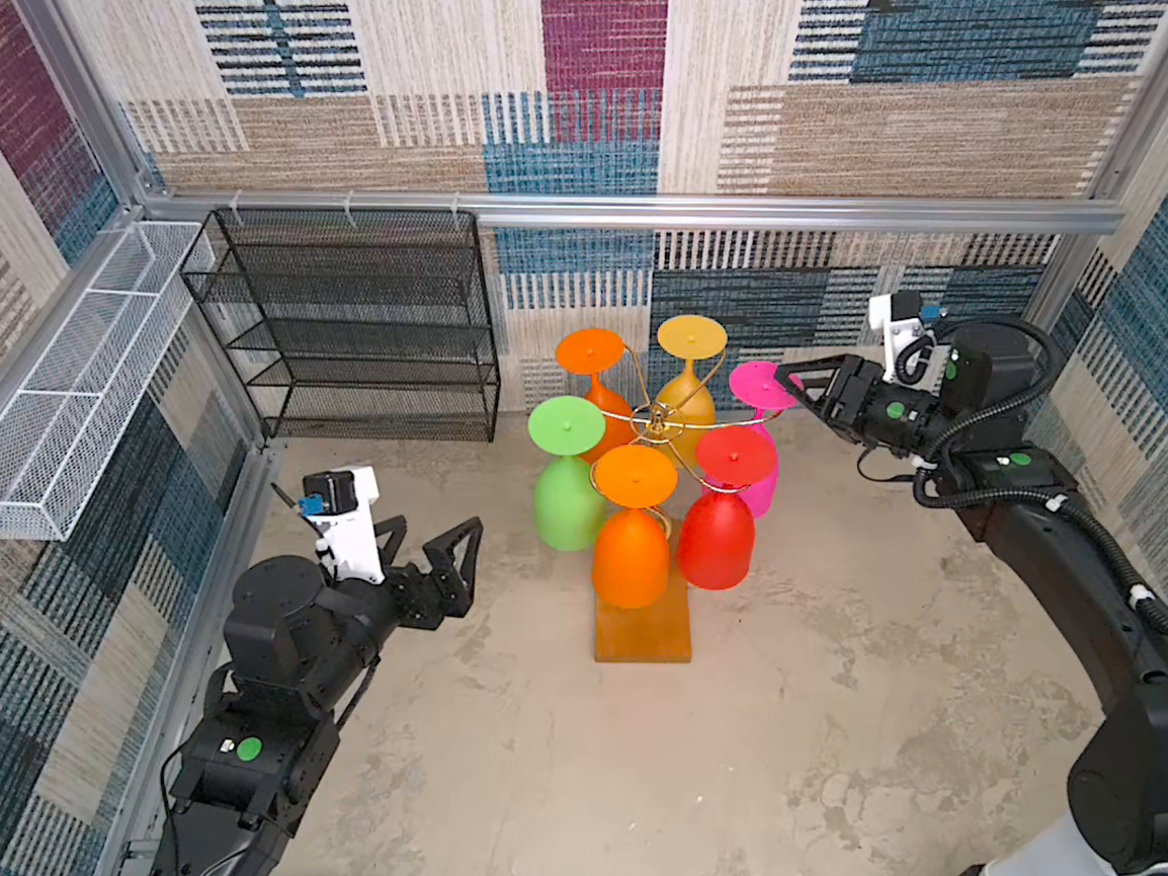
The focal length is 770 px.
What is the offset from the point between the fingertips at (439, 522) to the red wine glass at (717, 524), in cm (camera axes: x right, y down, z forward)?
26.4, 0.5, 7.8
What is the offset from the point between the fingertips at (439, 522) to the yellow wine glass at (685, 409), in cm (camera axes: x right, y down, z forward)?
24.7, -12.4, 20.2
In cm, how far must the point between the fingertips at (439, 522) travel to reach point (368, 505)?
10.8
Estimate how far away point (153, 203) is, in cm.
93.5
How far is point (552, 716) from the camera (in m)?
0.920
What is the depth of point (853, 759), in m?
0.884
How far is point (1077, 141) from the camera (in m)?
0.939
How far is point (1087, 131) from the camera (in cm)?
92.8
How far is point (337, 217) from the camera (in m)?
0.938
